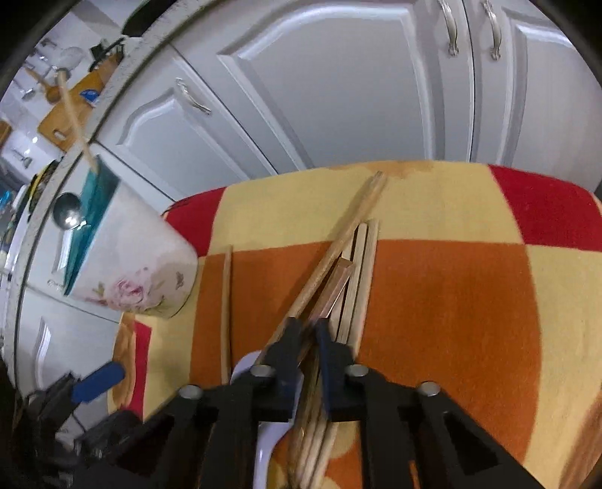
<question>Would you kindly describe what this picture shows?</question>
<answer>A dark gripper reaches toward several thin wooden sticks on a checked red, orange and yellow cloth, with a flowered cup to the left and white cabinets behind.</answer>
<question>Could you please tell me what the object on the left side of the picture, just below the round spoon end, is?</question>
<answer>It is a white cup with a pink flower design.</answer>
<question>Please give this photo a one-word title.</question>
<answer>Kitchen</answer>
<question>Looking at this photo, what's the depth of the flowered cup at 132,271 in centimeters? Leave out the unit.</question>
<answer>14.6</answer>
